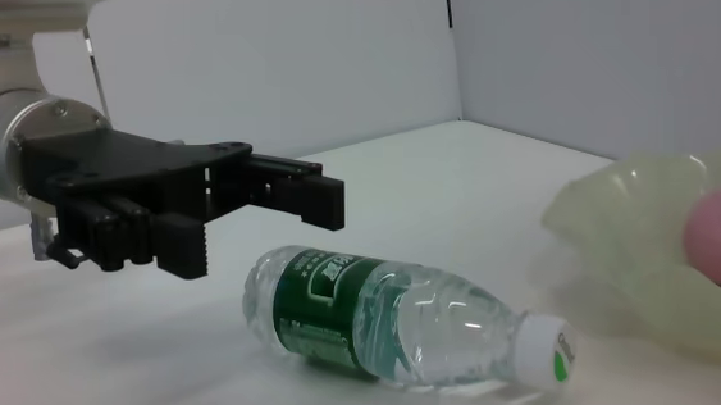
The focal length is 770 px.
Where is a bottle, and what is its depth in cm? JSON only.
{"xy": [410, 324], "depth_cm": 36.9}
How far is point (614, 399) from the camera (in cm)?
36.4
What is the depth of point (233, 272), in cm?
57.8
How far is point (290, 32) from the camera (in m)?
0.836
